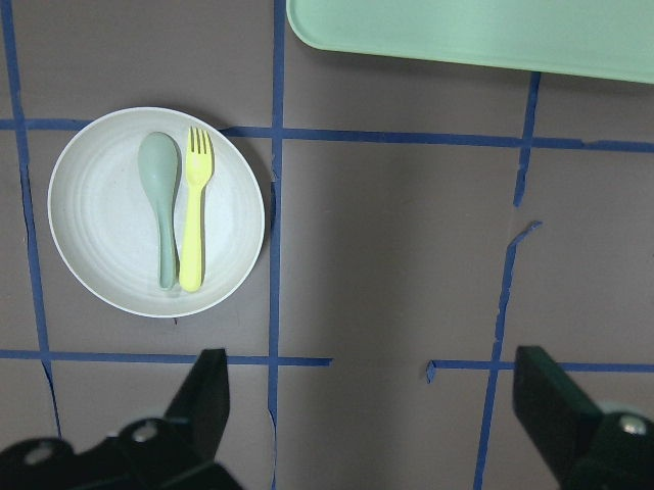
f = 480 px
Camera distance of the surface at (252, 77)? 17.1 in
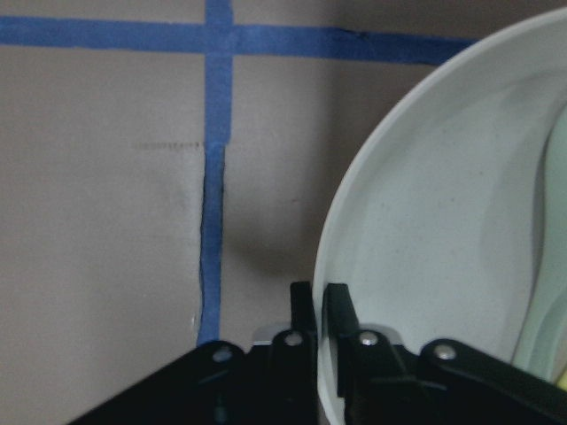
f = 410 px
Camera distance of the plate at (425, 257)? 6.1 in
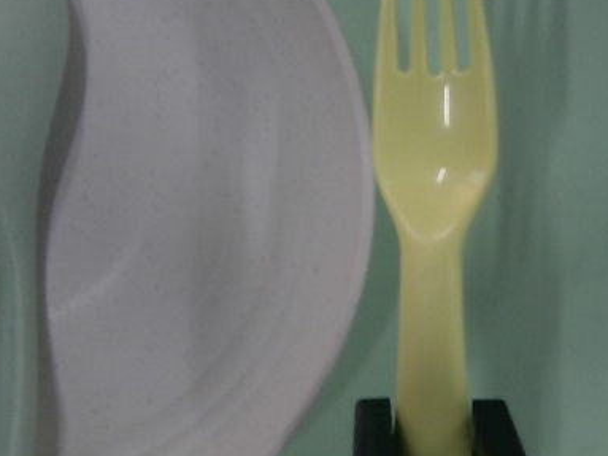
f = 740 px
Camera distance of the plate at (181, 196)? 8.1 in
